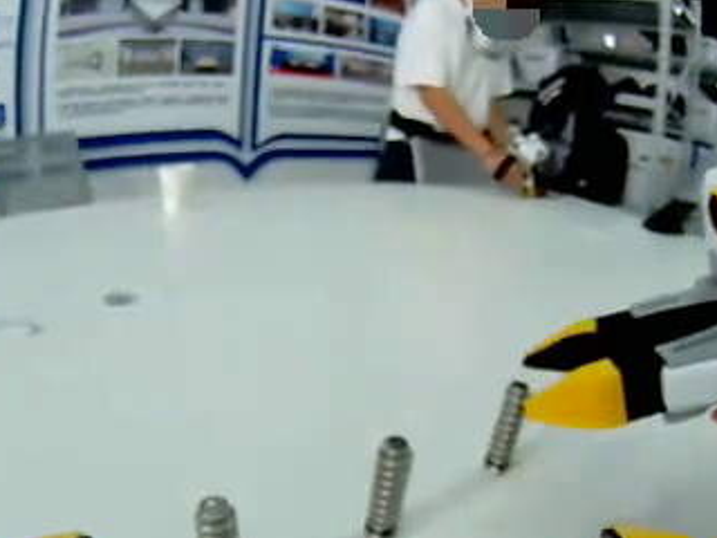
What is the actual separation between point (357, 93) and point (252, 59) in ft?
2.142

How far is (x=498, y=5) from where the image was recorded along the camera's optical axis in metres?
1.237

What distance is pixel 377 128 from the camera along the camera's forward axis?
8.870 ft

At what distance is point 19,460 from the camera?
0.698 ft

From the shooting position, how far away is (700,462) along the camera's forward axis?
0.257 meters

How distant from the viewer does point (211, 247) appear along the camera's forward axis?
64.1 cm

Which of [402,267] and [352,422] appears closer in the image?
[352,422]

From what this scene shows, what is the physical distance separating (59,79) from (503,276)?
1.956m

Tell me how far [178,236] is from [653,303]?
0.632 metres

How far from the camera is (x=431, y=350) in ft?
1.316

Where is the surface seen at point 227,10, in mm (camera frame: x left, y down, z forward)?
(602, -1243, 1963)

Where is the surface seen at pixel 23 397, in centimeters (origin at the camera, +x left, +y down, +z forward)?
(23.9, 8.7, 26.9)

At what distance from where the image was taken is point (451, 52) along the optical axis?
1383 millimetres

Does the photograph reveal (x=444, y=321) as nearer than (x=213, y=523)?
No

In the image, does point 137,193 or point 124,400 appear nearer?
point 124,400

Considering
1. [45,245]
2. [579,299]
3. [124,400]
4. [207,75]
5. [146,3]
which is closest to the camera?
[124,400]

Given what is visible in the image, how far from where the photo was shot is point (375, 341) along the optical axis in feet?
1.334

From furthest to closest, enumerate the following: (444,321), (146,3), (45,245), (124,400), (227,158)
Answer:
(227,158), (146,3), (45,245), (444,321), (124,400)

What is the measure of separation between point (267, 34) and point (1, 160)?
4.496 ft

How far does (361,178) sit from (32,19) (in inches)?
77.45

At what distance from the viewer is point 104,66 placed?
67.92 inches

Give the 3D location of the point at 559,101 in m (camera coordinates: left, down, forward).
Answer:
(-1.008, -0.858, 2.155)

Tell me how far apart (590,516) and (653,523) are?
4.3cm
